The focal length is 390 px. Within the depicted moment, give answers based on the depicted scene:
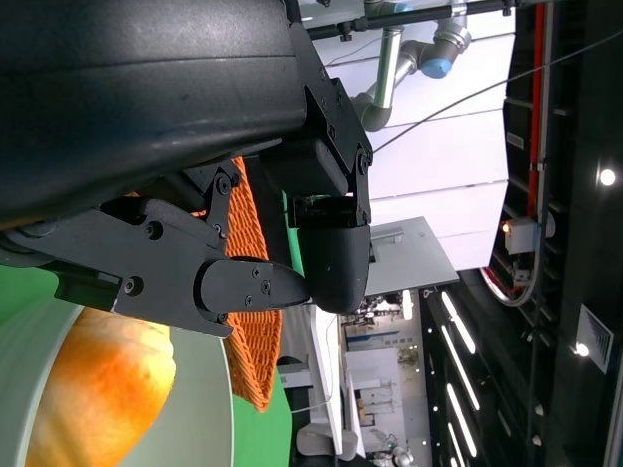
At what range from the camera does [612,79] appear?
3112mm

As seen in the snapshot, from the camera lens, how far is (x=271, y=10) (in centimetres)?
9.8

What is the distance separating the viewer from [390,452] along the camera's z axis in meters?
2.287

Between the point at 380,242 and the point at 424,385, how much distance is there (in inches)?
183.84

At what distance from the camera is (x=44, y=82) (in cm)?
6.1

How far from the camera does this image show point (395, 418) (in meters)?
5.671

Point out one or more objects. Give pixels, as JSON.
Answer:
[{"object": "orange woven wicker basket", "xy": [253, 346]}]

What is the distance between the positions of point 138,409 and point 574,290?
4.814 metres

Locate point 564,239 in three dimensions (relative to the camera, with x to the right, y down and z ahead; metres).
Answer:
(2.837, 0.066, 4.301)

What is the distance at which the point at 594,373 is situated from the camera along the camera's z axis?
12.902ft

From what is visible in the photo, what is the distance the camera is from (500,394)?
18.329 ft

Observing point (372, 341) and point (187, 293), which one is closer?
point (187, 293)

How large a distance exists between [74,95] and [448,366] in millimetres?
6255

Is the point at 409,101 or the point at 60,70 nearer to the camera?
the point at 60,70

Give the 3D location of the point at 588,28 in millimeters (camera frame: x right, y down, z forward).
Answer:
(2223, -1646, 3059)

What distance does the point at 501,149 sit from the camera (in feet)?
6.748

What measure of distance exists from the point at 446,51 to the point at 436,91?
15.00 inches

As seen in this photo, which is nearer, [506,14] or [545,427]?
[506,14]
